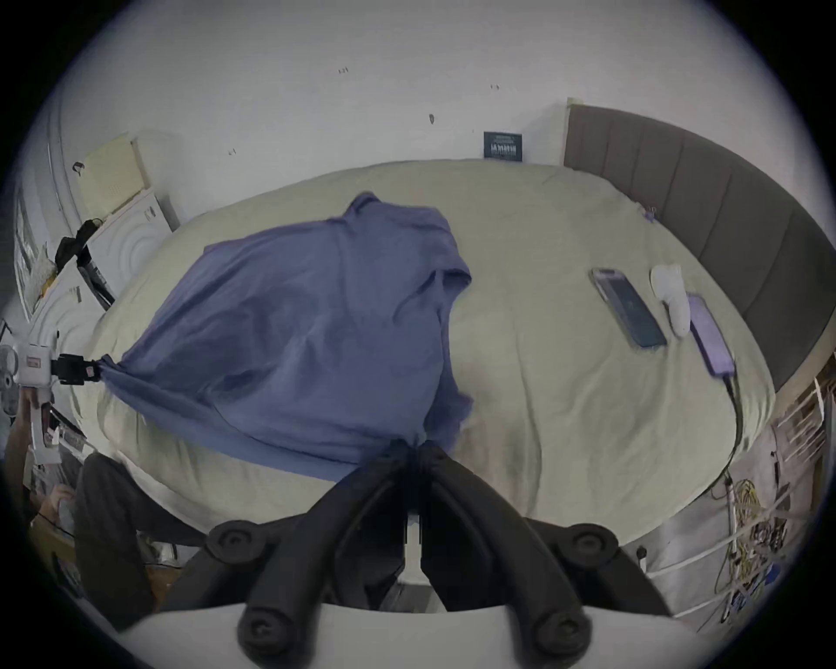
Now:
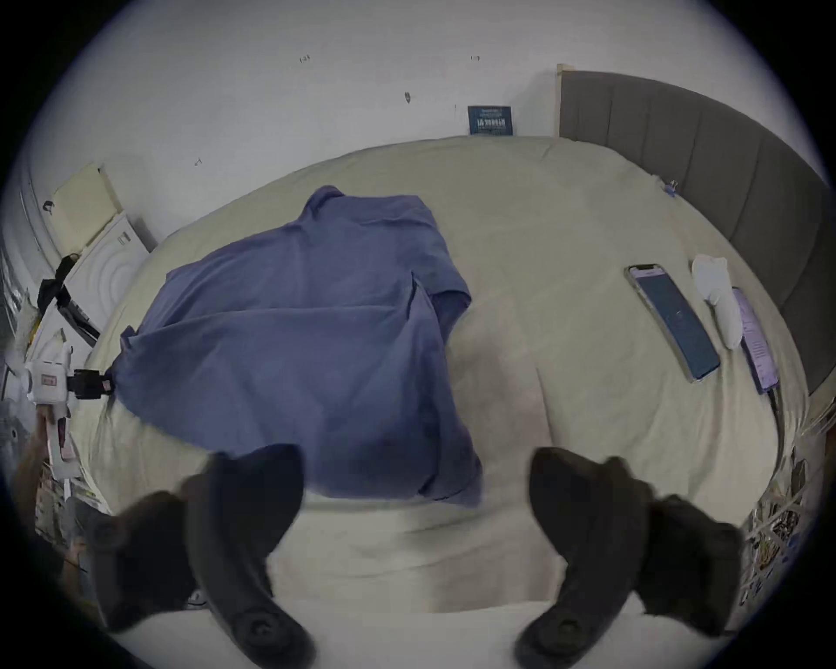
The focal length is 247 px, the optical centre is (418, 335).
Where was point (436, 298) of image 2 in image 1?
[446, 276]
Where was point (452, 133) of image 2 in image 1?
[468, 155]
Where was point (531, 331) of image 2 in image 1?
[512, 302]
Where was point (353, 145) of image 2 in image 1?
[379, 156]
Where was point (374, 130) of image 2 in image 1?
[399, 145]
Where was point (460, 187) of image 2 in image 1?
[471, 205]
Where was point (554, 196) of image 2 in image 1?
[544, 217]
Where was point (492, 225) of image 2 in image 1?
[492, 235]
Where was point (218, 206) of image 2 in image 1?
[246, 196]
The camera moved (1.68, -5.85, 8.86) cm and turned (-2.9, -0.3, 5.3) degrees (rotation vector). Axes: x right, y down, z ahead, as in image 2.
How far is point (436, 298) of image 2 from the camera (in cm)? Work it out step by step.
Match in image 1: (446, 276)
Lens distortion: small
With the camera's turn undone = (446, 276) rotated by (2.9, 0.3, -5.3) degrees = (441, 260)
Disparity in y = 260 - 298 = -38 px
Pixels from centre = 260 - 335 = -75 px
Depth = (focal length * move down - pixels from centre * move ahead) / disparity = (247 * (-5.85) - (-75) * 8.86) / (-38) = (-1444.95 - (-664.5)) / (-38) = -780.45 / (-38) = 20.5 cm
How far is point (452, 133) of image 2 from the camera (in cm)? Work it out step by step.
Match in image 1: (468, 155)
Lens distortion: too large to triangulate
Estimated depth ≈ 75.4 cm
